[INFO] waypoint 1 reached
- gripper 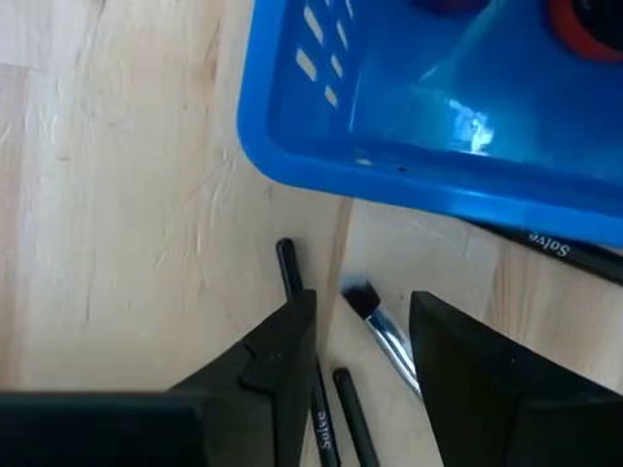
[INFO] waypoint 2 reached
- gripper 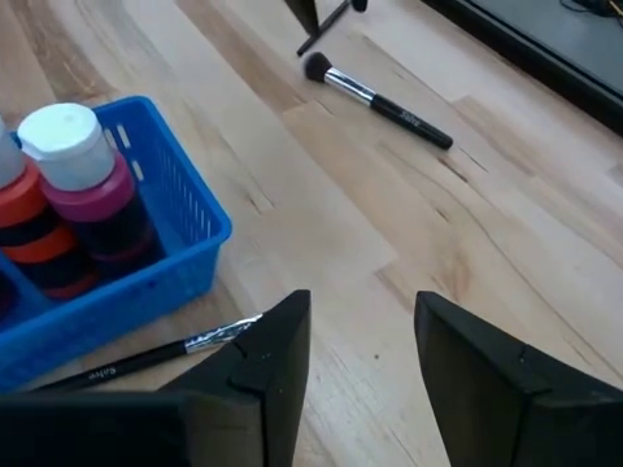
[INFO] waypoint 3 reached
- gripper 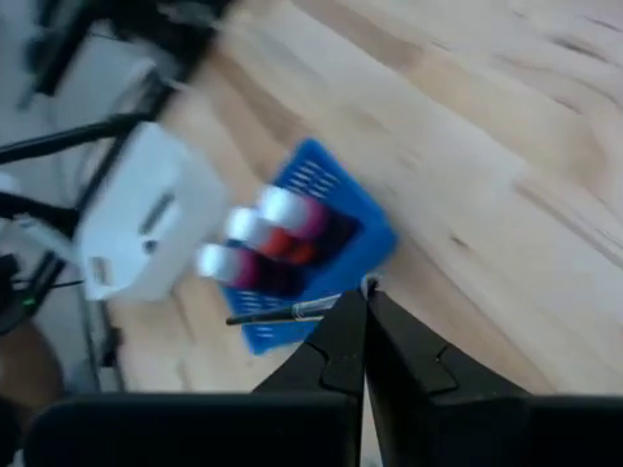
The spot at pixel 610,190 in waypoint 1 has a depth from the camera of 0.111 m.
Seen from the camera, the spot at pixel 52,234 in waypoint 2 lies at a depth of 0.188 m.
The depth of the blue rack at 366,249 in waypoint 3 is 0.311 m.
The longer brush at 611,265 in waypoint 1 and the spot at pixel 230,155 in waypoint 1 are 0.110 m apart.
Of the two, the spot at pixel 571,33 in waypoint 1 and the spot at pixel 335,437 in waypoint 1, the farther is the spot at pixel 335,437 in waypoint 1.
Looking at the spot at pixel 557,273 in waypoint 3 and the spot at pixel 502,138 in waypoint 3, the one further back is the spot at pixel 502,138 in waypoint 3.
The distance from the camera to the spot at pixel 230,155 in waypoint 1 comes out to 0.120 m.
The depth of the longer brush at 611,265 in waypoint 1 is 0.113 m.
